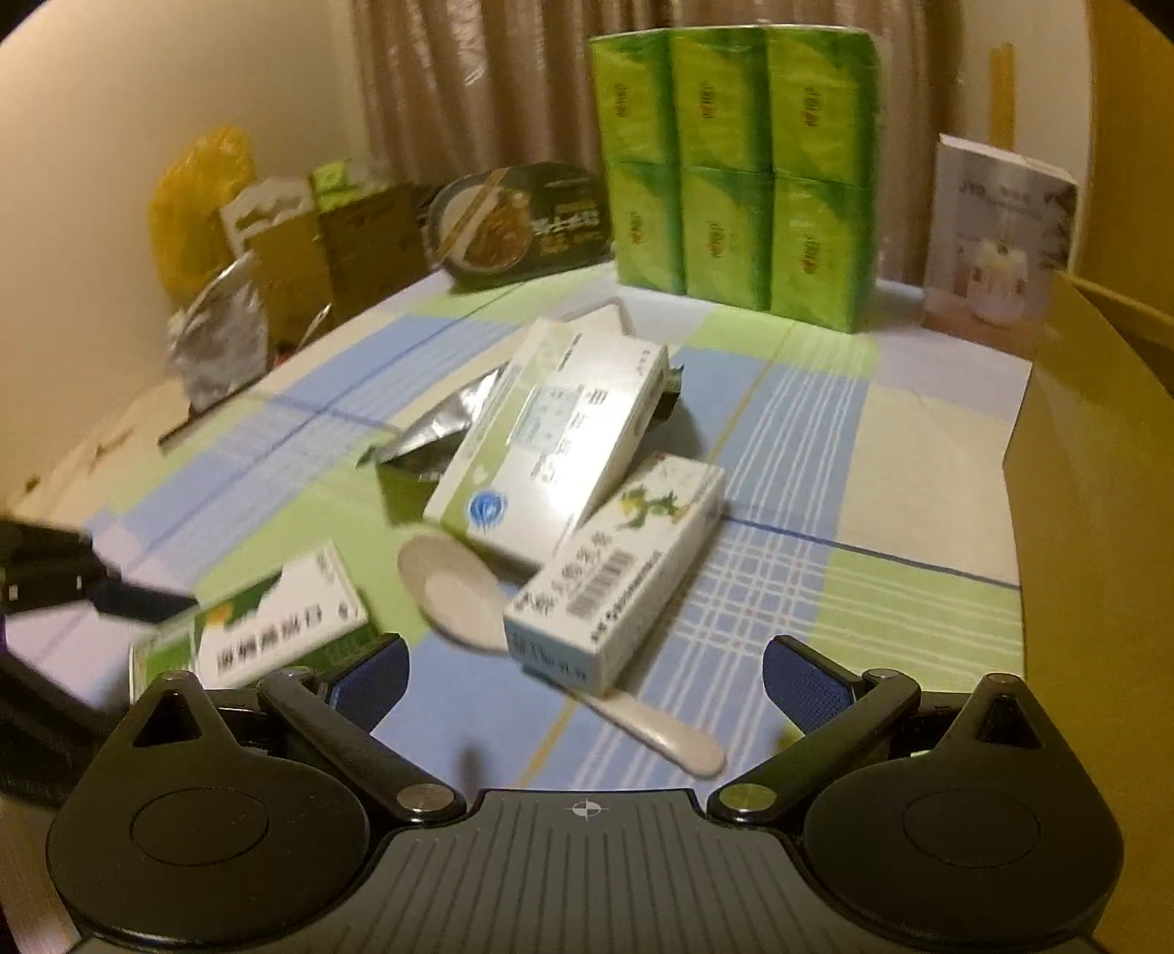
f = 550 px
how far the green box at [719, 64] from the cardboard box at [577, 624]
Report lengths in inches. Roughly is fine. 17 inches
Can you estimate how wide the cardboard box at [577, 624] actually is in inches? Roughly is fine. It's about 2 inches across.
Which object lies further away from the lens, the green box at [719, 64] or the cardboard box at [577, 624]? Farther: the green box
